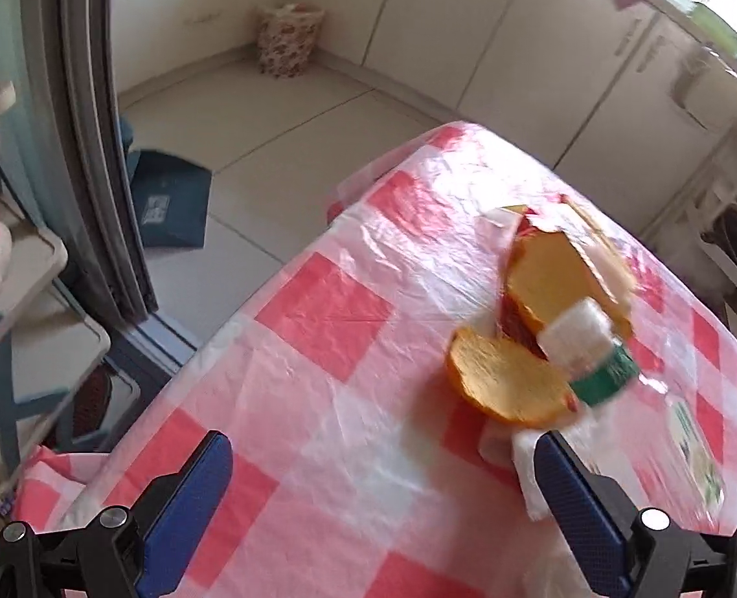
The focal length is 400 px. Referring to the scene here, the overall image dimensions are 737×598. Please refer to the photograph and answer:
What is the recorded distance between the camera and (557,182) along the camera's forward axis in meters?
0.371

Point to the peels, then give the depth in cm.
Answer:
[507,384], 19.2 cm

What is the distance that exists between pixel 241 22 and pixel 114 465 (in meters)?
1.401

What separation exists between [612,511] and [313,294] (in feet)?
0.568

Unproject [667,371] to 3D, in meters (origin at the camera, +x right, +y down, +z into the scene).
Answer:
(0.254, 0.057, 0.267)

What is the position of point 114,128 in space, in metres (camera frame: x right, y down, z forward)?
(-0.282, -0.194, 0.350)

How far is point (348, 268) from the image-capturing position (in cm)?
22.8

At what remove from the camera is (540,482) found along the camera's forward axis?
0.100 meters

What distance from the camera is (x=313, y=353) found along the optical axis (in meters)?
0.191

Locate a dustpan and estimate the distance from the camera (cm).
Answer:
(170, 197), 77.6 cm

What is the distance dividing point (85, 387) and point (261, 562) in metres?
0.500

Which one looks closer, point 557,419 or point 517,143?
point 557,419

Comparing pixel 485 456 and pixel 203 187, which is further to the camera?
pixel 203 187

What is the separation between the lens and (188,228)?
74.1 cm

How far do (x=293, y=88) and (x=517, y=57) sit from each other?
711mm

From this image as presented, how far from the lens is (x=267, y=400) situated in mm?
171

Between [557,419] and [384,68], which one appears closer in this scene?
[557,419]

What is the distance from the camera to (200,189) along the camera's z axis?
2.656 feet

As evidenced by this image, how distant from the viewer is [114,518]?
0.204 feet
